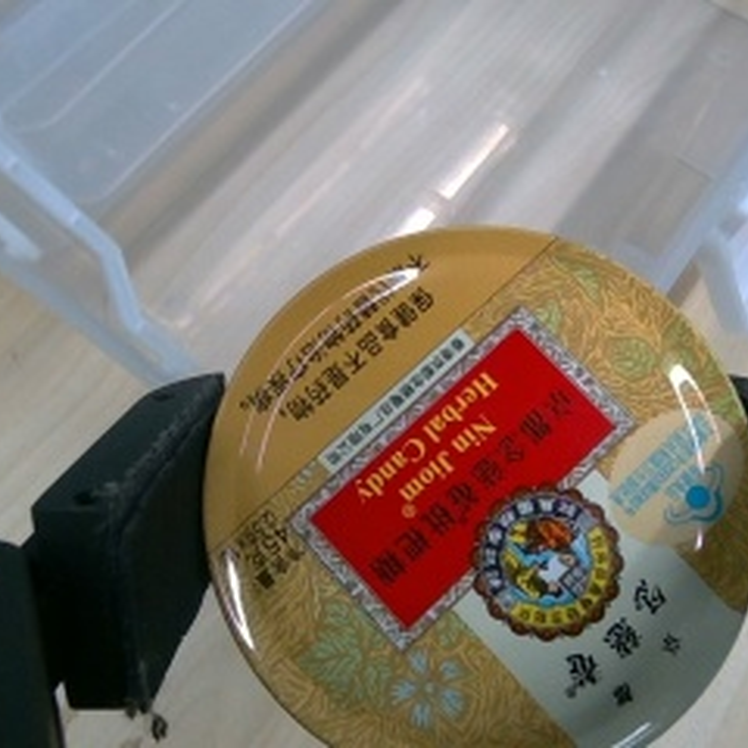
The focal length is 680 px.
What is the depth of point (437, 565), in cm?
7.8
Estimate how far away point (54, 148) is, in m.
0.299
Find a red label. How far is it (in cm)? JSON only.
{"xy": [509, 428], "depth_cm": 8.0}
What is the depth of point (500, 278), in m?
0.083
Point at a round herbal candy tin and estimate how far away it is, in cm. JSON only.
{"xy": [481, 481], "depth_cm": 7.9}
